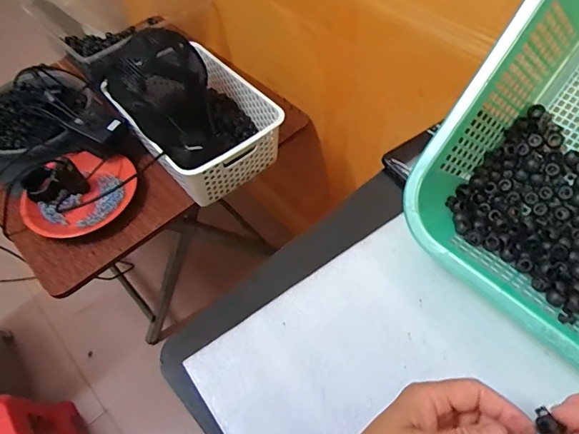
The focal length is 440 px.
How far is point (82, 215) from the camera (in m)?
0.752
